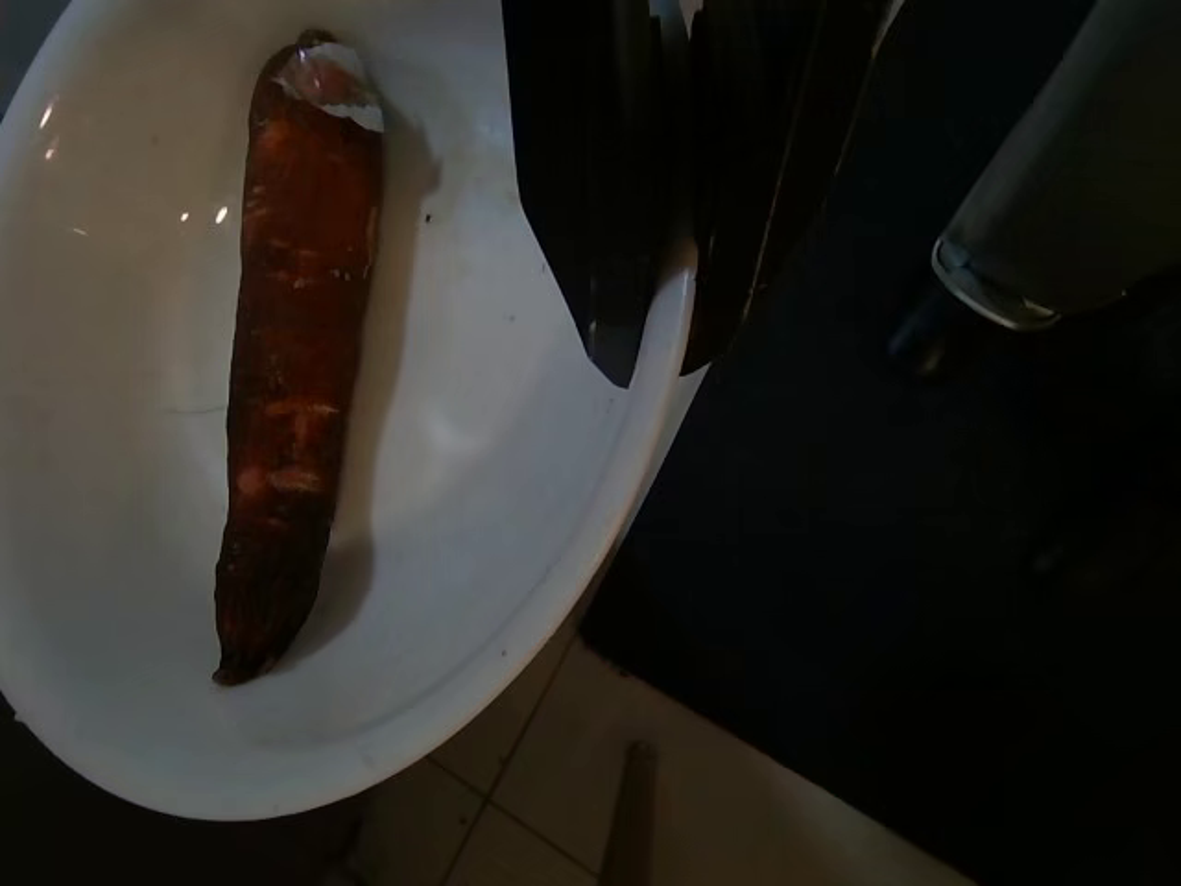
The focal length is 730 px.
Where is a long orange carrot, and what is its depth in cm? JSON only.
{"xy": [286, 370], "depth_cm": 13.9}
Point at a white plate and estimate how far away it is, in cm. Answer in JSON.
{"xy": [130, 445], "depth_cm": 15.3}
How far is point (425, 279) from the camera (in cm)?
14.7
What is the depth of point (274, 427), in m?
0.138
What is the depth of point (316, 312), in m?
0.141
